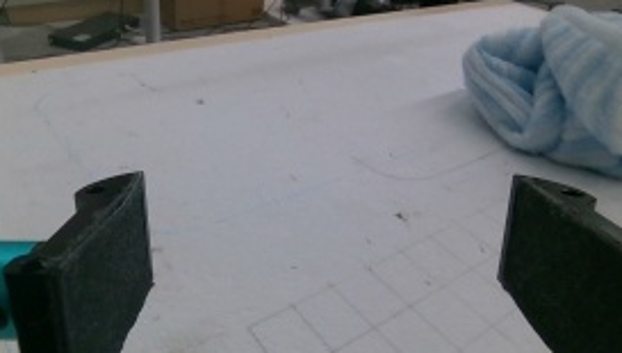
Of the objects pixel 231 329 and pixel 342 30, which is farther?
pixel 342 30

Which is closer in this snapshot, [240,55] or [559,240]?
[559,240]

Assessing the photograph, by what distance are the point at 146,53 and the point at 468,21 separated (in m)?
0.36

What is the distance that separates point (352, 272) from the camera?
0.675 feet

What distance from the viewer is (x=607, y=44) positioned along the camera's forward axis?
291 mm

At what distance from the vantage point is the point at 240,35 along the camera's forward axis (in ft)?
1.46

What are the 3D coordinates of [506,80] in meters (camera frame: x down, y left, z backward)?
(-0.061, -0.124, -0.324)

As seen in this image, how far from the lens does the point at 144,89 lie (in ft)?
1.08

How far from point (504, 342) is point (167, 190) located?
0.526ft

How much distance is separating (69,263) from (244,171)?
0.19m

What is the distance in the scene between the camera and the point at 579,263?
0.08m

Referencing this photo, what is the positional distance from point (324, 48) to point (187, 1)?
2053 mm

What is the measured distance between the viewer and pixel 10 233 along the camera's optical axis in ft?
0.65

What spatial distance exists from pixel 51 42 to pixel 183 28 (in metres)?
0.59

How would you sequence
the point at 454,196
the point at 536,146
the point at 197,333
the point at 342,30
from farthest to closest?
the point at 342,30
the point at 536,146
the point at 454,196
the point at 197,333

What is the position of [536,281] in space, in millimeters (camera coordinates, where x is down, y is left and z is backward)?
(20, -42, -95)

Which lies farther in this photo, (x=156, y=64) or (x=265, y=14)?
(x=265, y=14)

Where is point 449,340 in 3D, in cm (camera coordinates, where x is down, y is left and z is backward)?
(6.0, -5.0, -18.3)

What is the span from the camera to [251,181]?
25.3 cm

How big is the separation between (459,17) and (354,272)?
460mm

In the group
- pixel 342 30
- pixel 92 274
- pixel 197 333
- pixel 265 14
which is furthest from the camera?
pixel 265 14

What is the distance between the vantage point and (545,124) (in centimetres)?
30.1

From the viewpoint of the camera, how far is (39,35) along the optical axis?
208.2 cm
